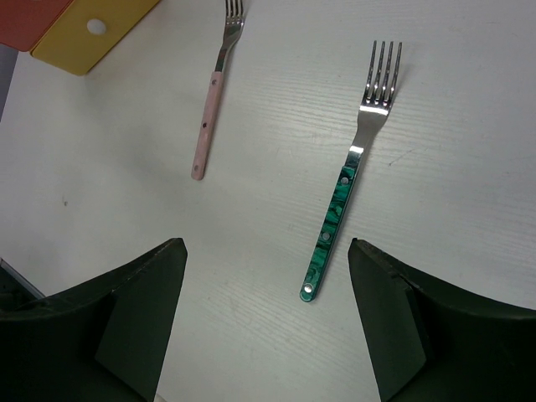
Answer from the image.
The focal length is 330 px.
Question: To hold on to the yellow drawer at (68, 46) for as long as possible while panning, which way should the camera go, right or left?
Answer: left

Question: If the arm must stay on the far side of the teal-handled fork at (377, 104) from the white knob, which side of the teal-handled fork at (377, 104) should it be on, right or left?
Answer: right

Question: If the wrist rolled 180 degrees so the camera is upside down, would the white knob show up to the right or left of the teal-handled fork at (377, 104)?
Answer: right

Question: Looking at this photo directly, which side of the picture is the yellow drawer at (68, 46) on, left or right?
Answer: left

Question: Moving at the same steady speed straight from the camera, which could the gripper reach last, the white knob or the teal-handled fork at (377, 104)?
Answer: the white knob

